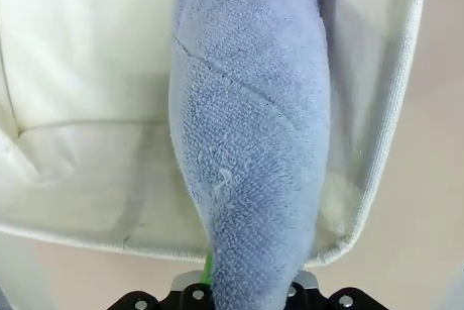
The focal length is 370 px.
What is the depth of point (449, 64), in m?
0.283
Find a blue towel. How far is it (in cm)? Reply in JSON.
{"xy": [250, 89], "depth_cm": 13.1}
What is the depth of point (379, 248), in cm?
41.2
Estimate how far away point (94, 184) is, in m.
0.255
